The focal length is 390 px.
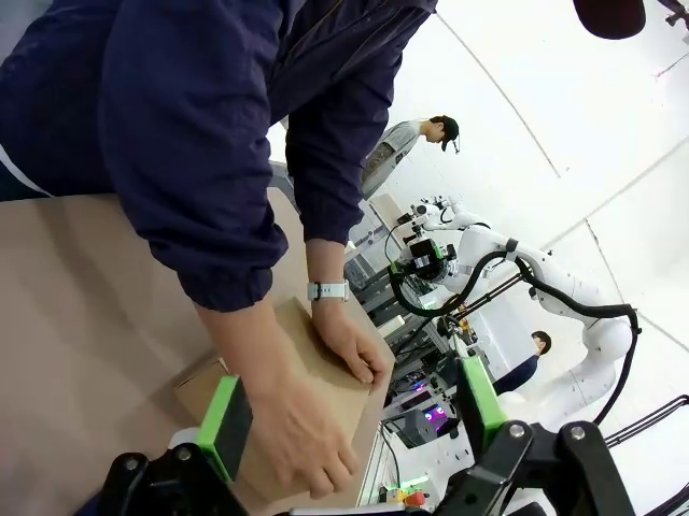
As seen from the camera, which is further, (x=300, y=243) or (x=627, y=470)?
(x=627, y=470)

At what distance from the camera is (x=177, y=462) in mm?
93

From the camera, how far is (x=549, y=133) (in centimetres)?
360.0

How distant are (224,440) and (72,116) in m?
0.438

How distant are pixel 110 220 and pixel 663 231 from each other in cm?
491.4

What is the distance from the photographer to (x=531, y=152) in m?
3.715

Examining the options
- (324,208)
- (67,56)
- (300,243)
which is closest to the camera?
(67,56)

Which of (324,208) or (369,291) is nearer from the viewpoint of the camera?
(324,208)

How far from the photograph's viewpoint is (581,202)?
3637mm

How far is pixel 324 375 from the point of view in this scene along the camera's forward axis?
0.549 meters

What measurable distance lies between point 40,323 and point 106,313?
0.087m

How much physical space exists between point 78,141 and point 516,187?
4142 mm

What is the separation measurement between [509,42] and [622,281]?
2930 millimetres

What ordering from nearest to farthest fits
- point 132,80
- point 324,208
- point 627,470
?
point 132,80, point 324,208, point 627,470

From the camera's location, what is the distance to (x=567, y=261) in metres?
3.820

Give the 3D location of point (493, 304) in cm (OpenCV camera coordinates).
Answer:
(113.7, 31.4, 283.4)

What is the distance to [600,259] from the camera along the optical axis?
12.114 ft

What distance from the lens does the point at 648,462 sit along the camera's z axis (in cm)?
196.5

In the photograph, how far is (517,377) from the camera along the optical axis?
2382 millimetres

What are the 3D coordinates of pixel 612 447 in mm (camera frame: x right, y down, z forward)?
(2124, 1467, 2335)

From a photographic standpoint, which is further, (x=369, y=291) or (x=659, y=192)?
(x=659, y=192)

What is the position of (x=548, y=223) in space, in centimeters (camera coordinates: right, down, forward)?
(219.6, -44.1, 381.2)

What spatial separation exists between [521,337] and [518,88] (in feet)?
8.861
